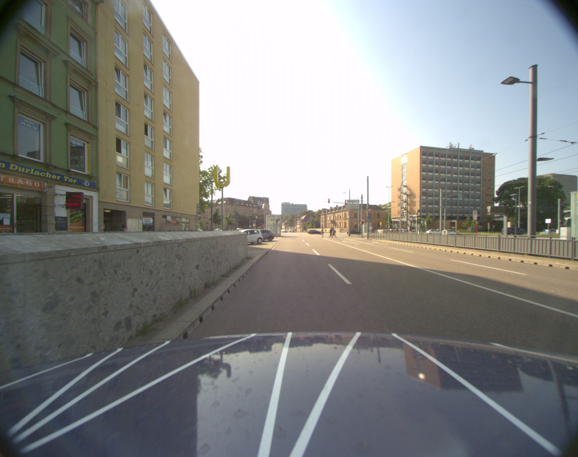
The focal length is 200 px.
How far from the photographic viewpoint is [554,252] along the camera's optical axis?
8.62 metres

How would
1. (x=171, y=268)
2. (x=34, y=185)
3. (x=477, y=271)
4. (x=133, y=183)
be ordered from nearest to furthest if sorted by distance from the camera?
1. (x=171, y=268)
2. (x=477, y=271)
3. (x=34, y=185)
4. (x=133, y=183)

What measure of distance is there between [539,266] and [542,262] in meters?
0.55

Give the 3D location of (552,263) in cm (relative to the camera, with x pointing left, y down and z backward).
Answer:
(-1105, 138, -855)

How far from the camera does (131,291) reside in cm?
266

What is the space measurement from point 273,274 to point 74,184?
14155 millimetres

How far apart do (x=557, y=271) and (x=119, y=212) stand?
2547 cm

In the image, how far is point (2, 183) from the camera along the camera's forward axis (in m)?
9.21

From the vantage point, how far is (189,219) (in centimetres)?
2672

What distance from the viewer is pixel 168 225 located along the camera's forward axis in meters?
21.9

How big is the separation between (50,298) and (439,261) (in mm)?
12352

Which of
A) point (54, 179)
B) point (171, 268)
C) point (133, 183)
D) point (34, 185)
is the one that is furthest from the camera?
point (133, 183)

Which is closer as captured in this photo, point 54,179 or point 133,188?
point 54,179

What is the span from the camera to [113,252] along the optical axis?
2.65 m

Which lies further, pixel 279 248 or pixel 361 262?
pixel 279 248

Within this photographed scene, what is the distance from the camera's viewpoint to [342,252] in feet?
43.2

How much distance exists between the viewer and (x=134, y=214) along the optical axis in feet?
56.5

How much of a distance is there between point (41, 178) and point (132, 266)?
14026 millimetres

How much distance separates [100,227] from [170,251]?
15354 mm

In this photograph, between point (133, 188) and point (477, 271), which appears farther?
point (133, 188)

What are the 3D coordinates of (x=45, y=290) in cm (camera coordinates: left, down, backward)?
(208, 51, -173)

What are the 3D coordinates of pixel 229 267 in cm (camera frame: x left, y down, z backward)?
(207, 123, -687)

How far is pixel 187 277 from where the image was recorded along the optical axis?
13.4ft
